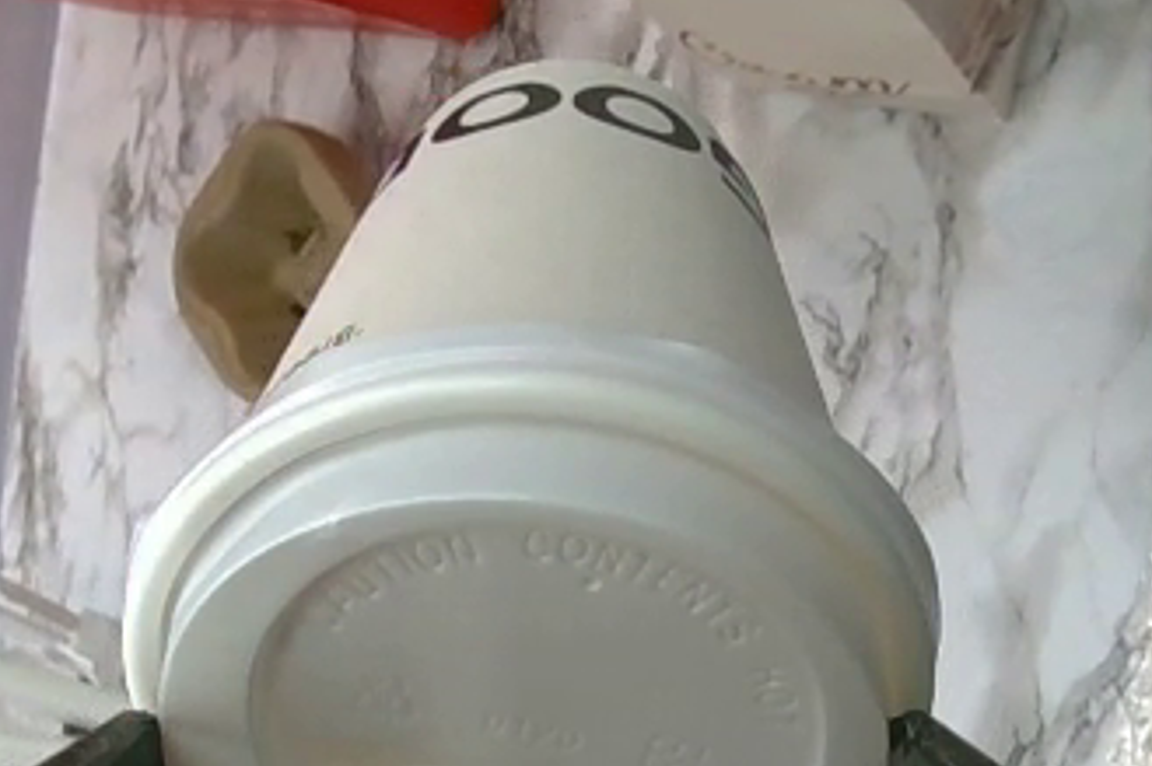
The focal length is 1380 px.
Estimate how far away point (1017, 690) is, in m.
0.47
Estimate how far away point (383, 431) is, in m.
0.13
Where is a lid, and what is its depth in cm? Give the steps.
Location: (523, 722)
Edges: (131, 680), (929, 658)
Size in the image = √((929 - 131)² + (680 - 658)²) = 798 px
Actual size ≈ 8.1 cm
Distance from the camera = focal length × actual size / size in the image = 1380 × 8.1 / 798 = 14.0 cm
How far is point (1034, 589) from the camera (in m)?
0.47
